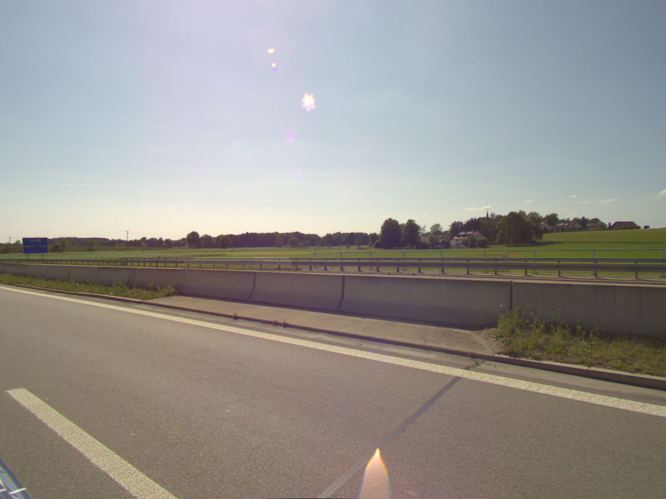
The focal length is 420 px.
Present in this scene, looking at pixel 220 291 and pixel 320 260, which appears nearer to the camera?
pixel 220 291

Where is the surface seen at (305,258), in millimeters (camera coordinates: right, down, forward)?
(-1842, 610, 27877)

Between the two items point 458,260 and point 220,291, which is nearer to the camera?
point 220,291

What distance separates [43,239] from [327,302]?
79.5 metres

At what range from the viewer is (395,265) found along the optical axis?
2335cm

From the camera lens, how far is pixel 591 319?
248 inches

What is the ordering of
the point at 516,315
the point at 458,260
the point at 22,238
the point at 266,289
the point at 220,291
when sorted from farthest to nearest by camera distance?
the point at 22,238 > the point at 458,260 > the point at 220,291 > the point at 266,289 > the point at 516,315

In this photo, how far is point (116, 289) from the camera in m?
14.8

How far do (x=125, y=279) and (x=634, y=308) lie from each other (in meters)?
15.8

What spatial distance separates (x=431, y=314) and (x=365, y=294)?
1595mm

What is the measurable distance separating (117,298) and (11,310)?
2770 millimetres

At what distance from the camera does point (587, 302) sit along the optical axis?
6323 millimetres

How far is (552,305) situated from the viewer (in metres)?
6.63

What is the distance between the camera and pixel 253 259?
1231 inches

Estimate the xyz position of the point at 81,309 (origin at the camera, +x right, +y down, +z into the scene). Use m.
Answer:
(-7.07, 1.63, 11.37)

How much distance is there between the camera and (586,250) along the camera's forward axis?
18682 millimetres

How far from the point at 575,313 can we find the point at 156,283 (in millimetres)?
12650

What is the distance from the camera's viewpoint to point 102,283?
17002mm

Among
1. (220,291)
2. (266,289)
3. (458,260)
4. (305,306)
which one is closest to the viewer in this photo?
(305,306)

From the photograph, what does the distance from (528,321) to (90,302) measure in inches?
491

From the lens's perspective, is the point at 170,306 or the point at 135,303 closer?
the point at 170,306

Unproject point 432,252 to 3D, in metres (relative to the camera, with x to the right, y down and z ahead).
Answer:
(5.49, 0.14, 23.19)

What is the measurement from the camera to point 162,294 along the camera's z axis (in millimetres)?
13121
